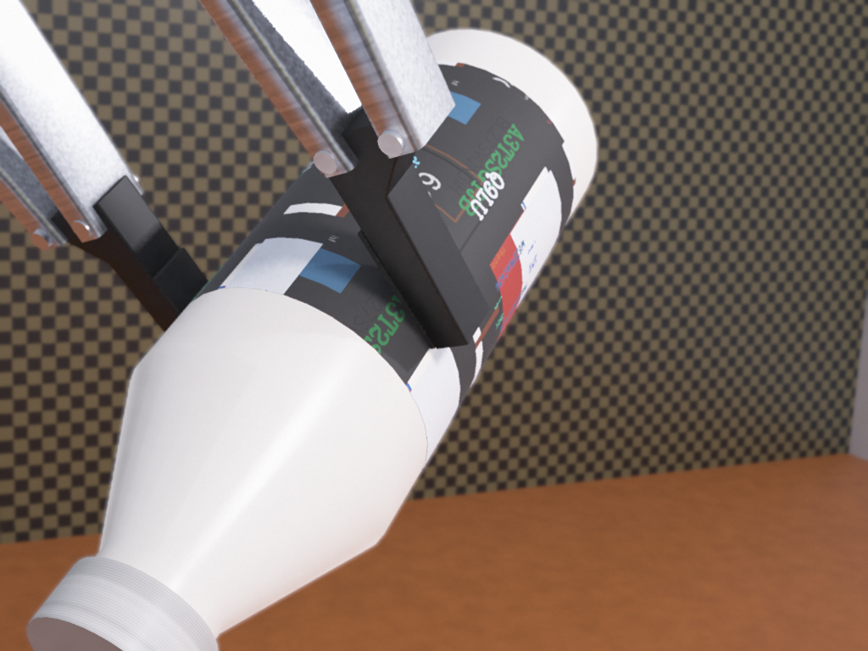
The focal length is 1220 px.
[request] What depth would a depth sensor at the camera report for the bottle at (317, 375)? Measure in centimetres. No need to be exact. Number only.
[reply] 22
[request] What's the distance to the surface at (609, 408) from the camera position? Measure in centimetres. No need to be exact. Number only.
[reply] 358
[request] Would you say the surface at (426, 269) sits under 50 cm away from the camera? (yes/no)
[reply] Yes.
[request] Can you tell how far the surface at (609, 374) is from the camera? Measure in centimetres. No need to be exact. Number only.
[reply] 356
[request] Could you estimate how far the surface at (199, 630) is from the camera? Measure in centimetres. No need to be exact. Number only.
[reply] 21
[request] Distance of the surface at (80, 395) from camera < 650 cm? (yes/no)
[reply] Yes.
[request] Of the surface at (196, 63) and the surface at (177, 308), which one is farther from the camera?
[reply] surface at (196, 63)
